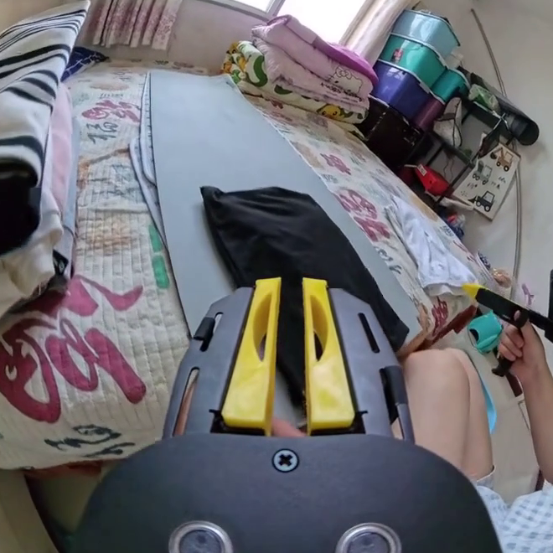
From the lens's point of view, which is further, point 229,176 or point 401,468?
point 229,176

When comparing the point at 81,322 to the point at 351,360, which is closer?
the point at 351,360

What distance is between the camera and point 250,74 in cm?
100.3

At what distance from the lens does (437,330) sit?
1.853ft

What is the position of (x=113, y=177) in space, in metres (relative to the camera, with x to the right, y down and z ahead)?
(-0.319, -0.191, 0.371)

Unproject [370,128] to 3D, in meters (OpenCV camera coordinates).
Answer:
(0.741, -1.188, 1.570)

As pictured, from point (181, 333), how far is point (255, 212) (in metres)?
0.219

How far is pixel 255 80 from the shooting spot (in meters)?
1.022

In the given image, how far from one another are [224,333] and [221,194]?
0.337 metres

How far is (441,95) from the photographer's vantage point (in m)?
1.355

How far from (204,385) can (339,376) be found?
44 millimetres

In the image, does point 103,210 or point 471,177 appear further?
point 471,177

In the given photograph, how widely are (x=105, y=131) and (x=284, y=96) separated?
107.9 cm

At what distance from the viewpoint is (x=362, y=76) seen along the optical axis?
108.4 cm

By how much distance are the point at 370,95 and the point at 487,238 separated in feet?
5.283

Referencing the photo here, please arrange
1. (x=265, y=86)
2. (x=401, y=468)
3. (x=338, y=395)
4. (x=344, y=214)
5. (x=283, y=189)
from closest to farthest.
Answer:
(x=401, y=468)
(x=338, y=395)
(x=283, y=189)
(x=344, y=214)
(x=265, y=86)

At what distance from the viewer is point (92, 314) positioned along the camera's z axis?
22.0 centimetres

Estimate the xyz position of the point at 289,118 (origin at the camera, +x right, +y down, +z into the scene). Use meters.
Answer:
(0.057, -0.813, 1.053)

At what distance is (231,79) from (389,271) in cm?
139.3

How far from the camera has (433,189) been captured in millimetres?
1654

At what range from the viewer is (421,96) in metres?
1.379

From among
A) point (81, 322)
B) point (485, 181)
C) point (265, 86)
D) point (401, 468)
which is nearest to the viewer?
point (401, 468)

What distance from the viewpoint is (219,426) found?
0.062 meters
